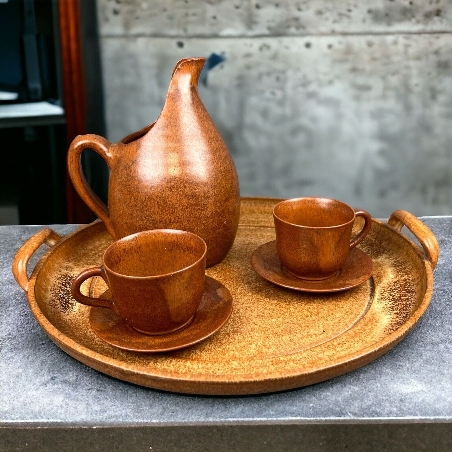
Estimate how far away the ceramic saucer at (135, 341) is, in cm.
49.8
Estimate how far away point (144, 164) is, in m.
0.606
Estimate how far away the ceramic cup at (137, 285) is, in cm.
48.6
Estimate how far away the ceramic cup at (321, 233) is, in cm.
58.8
